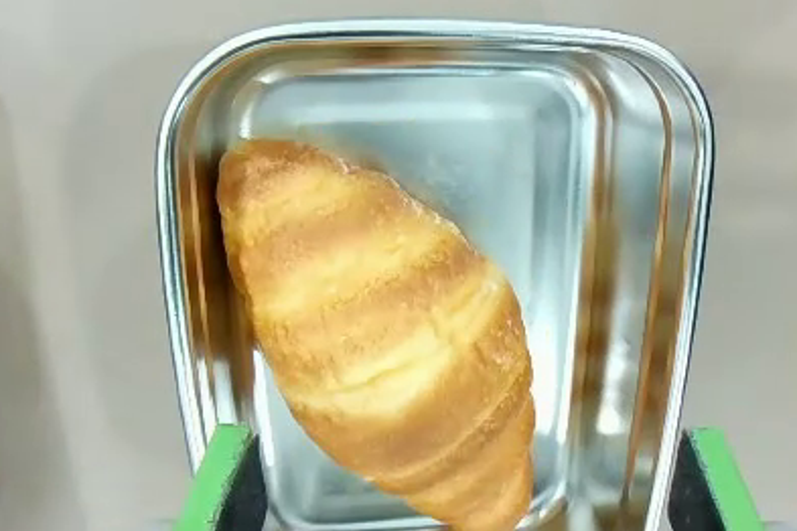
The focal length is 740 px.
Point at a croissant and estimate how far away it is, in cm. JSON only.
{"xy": [380, 329], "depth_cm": 17.5}
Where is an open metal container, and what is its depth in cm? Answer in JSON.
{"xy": [678, 246], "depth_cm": 18.5}
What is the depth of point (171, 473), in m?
0.23
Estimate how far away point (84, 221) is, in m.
0.20
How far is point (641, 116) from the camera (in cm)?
18.9
